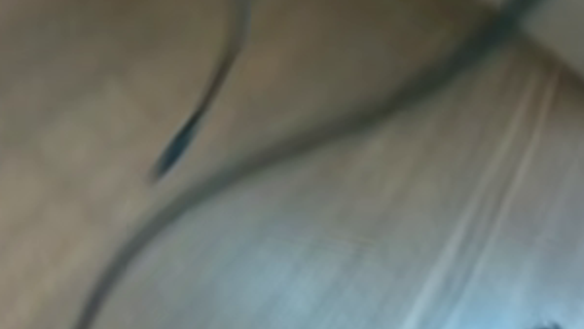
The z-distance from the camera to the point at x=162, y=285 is 464 mm.
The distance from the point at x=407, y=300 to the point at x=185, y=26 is 330 mm.
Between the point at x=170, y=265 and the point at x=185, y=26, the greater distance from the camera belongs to the point at x=185, y=26.
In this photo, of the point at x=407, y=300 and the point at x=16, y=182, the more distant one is the point at x=407, y=300.
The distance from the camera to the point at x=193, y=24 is 623 mm.
